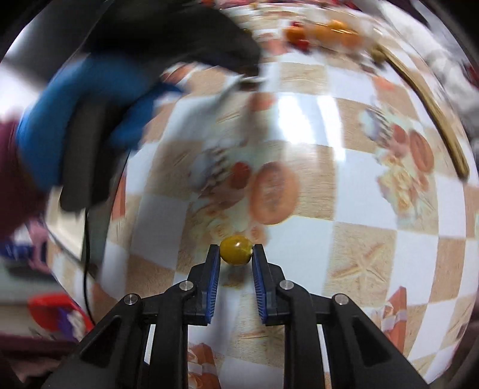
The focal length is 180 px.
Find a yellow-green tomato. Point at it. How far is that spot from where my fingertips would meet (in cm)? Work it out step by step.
Where the fingertips would meet: pixel (236, 255), depth: about 12.9 cm
Yellow-green tomato: pixel (236, 247), depth: about 11.4 cm
Forward = object depth - fingertip depth = 11.4 - 12.9 = -1.5 cm
Right of the fingertips: about 0.0 cm
Down from the fingertips: about -0.9 cm
Total distance = sqrt(forward^2 + right^2 + down^2) = sqrt((-1.5)^2 + 0.0^2 + (-0.9)^2) = 1.7 cm
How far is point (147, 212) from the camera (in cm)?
18.2
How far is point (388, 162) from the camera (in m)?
0.12
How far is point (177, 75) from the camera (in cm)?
23.6
